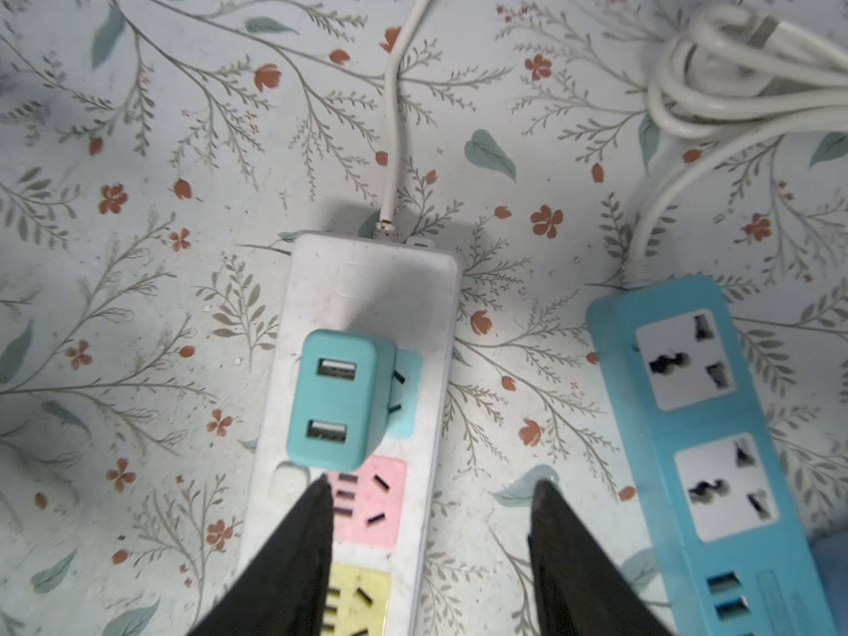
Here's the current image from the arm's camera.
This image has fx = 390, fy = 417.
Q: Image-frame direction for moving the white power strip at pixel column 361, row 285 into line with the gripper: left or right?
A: Right
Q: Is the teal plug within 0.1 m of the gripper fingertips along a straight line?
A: Yes
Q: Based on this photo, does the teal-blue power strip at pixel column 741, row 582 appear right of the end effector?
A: Yes
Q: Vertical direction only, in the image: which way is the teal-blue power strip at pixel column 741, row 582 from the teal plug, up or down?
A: Down
